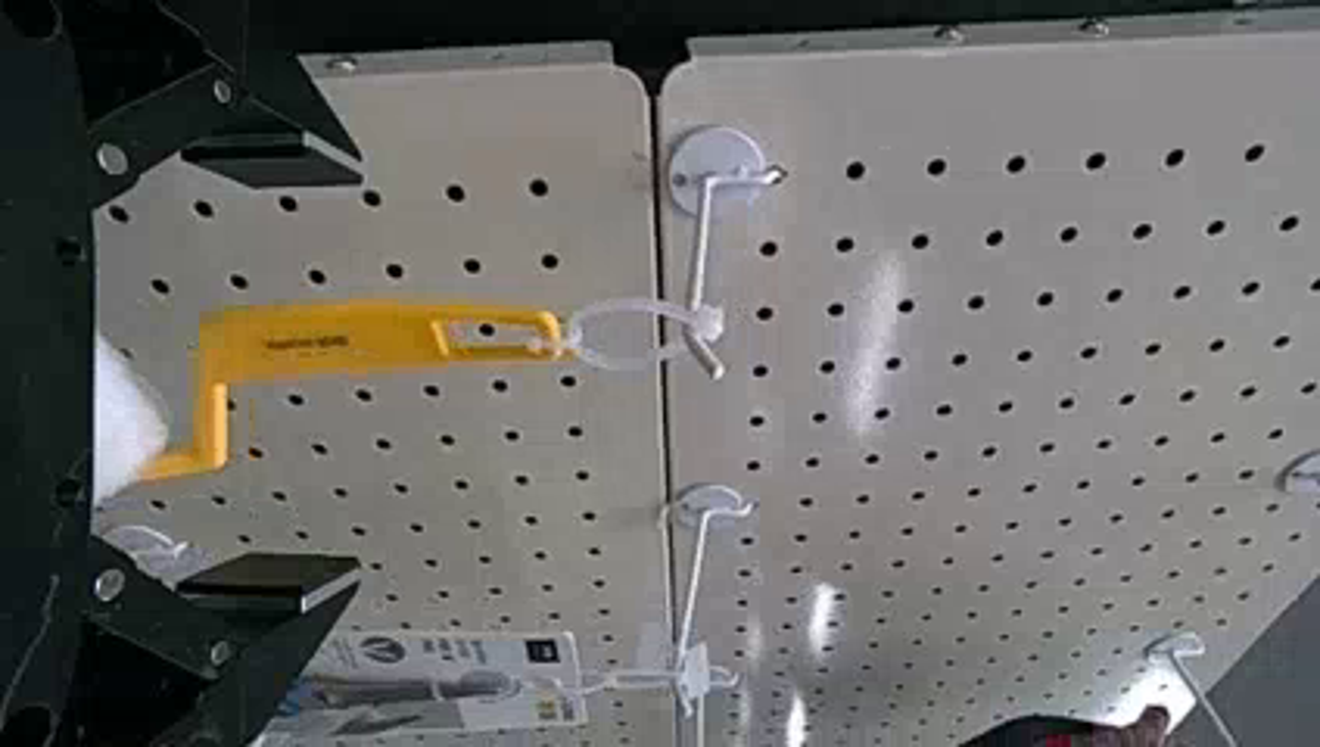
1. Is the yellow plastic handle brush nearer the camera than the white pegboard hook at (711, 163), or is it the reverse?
Should be the yellow plastic handle brush.
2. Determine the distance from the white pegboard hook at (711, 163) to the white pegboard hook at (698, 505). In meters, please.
Best guess: 0.175 meters.
